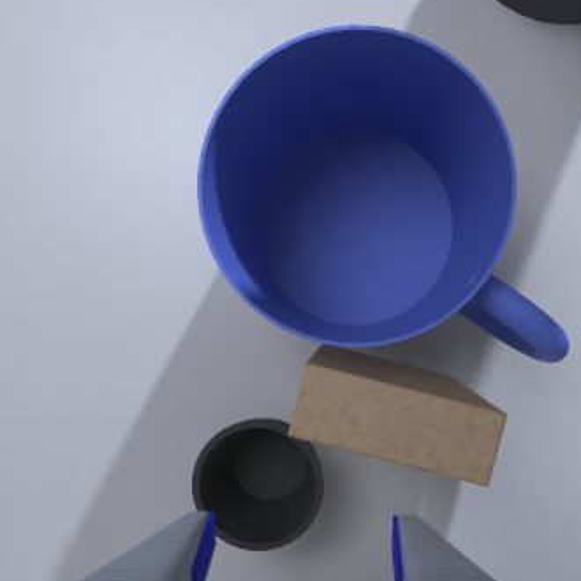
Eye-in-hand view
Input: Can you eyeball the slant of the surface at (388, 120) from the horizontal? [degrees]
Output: 87
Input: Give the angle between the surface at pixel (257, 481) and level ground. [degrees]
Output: 0
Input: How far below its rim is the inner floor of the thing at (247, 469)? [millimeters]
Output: 37
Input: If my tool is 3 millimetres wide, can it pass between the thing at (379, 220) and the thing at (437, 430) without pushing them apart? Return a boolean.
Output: True
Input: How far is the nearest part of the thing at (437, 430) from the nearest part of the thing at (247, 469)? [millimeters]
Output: 11
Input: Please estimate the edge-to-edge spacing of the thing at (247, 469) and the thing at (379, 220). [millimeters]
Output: 35
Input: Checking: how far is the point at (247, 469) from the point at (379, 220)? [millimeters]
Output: 111
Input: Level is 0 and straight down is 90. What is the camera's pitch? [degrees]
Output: 85
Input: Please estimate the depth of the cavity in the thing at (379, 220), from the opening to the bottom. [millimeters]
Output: 92
